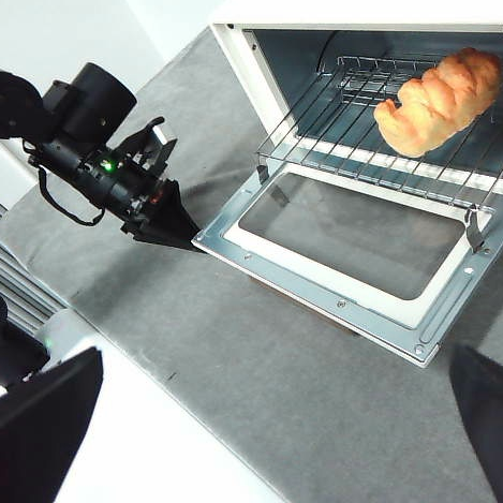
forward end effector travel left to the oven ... 35cm
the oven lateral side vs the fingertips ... Right
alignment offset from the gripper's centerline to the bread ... Right 14cm / up 4cm
